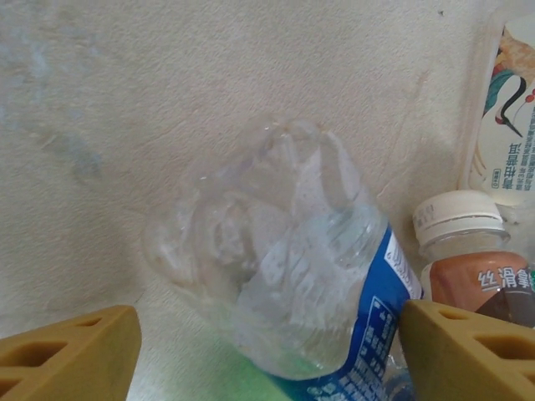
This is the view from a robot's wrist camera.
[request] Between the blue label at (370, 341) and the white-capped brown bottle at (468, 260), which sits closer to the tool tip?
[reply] The blue label.
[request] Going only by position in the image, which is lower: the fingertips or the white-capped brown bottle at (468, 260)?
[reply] The fingertips.
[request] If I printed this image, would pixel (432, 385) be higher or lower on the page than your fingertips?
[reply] Lower.
